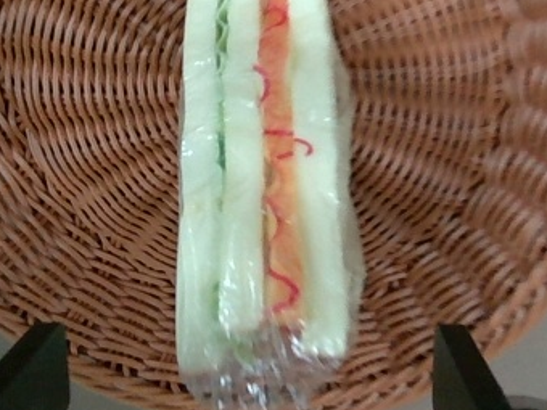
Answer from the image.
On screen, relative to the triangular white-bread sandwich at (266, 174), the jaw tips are lower.
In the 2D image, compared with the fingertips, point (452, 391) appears lower.
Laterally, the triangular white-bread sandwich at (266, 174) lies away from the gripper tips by 0.2cm right.
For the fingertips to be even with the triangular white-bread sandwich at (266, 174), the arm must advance 2.7cm.
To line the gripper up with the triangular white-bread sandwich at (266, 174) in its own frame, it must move 3.6cm up.
